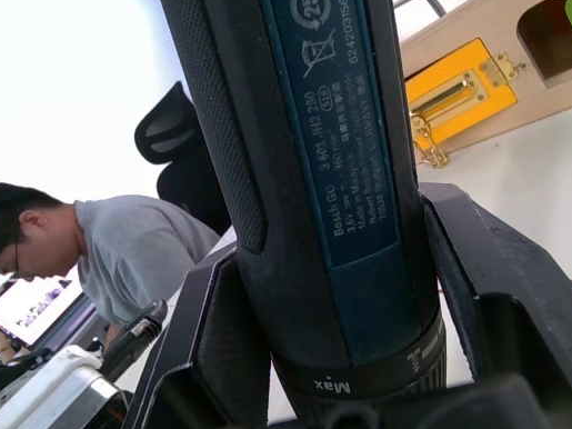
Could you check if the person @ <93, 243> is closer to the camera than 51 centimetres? No
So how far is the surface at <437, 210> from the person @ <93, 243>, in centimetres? 94.4
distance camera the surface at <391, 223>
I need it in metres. 0.068
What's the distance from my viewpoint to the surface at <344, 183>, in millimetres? 63
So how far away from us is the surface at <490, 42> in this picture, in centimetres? 29.2
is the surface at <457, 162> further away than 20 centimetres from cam Yes
